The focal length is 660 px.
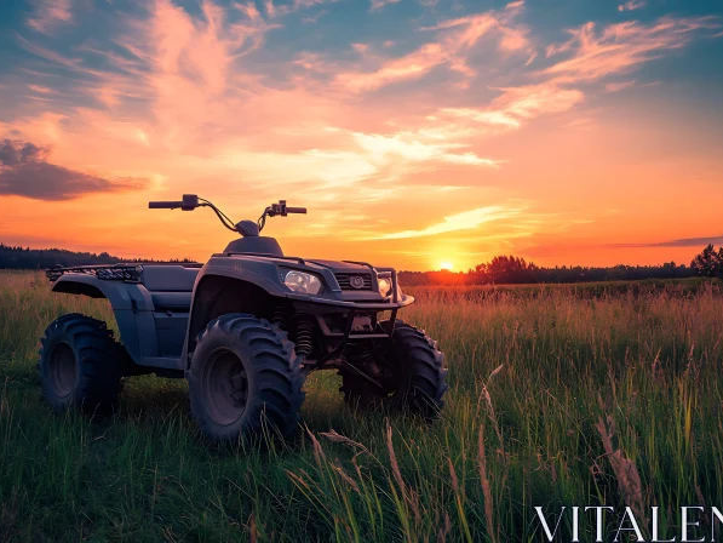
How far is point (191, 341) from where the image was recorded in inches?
191

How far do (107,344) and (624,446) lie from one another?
428 cm

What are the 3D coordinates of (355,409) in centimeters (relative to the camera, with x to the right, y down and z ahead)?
(-5, 112, 540)

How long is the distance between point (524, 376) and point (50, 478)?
13.9 feet

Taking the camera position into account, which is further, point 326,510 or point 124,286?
point 124,286

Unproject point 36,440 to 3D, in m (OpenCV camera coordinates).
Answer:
(-2.23, 1.16, 4.58)

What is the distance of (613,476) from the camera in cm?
314

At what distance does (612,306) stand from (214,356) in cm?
884

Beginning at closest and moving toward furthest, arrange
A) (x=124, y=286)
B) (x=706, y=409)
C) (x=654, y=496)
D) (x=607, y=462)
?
(x=654, y=496)
(x=607, y=462)
(x=706, y=409)
(x=124, y=286)

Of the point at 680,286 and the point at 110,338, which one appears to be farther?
the point at 680,286

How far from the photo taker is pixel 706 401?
4.48 metres

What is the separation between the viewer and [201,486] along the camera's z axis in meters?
3.79

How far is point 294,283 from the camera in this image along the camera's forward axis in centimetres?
432

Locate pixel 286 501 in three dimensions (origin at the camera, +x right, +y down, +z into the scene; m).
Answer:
(-0.39, 1.19, 3.43)

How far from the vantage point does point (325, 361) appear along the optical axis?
179 inches

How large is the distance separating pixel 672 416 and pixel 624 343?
4316 millimetres

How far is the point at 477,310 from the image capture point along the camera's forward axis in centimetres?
1188

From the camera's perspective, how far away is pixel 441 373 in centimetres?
499

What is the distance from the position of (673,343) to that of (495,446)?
4478mm

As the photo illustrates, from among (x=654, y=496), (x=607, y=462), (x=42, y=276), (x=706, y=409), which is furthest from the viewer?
(x=42, y=276)

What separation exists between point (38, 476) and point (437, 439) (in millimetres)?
2351

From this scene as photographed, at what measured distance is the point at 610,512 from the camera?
9.15 feet

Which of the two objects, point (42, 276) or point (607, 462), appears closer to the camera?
point (607, 462)
